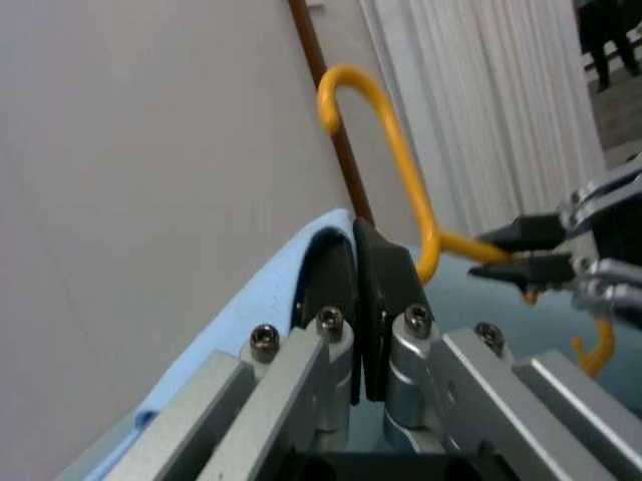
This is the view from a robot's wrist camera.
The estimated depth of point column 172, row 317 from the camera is 64.5 centimetres.
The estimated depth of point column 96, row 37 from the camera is 64.9 centimetres.
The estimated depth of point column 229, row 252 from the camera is 74.7 centimetres.
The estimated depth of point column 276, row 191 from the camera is 86.2 centimetres.
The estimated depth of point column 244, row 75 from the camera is 85.3 centimetres.
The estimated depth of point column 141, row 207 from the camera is 65.2 centimetres.
